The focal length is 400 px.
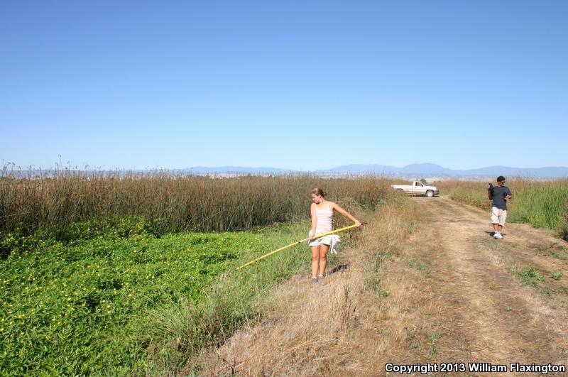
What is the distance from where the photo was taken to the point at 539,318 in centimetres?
554

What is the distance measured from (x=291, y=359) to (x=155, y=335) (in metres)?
1.73

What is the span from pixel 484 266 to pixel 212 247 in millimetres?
5915

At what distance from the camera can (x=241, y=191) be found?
1526cm

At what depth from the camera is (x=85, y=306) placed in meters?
5.15

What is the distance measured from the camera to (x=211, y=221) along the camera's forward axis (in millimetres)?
13641

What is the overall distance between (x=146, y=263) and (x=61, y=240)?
297 centimetres

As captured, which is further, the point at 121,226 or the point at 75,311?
the point at 121,226

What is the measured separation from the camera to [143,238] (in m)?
9.84

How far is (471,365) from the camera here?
14.3ft

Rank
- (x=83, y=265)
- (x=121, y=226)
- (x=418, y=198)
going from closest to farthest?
(x=83, y=265), (x=121, y=226), (x=418, y=198)

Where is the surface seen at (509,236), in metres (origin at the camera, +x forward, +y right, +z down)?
(11.88, 6.70, 1.43)

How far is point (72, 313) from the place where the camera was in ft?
16.2

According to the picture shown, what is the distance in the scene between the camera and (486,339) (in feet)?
16.4

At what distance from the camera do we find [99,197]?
1115cm

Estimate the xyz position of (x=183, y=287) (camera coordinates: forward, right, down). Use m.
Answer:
(6.12, -1.54, 1.51)

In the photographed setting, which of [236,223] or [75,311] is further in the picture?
[236,223]

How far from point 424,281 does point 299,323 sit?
356 cm

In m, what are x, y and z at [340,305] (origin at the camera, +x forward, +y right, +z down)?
(5.24, 0.74, 1.53)

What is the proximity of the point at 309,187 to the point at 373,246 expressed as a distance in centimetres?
961

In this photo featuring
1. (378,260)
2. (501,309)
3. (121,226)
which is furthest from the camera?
(121,226)

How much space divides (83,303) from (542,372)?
17.7 ft

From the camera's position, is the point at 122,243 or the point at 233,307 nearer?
the point at 233,307
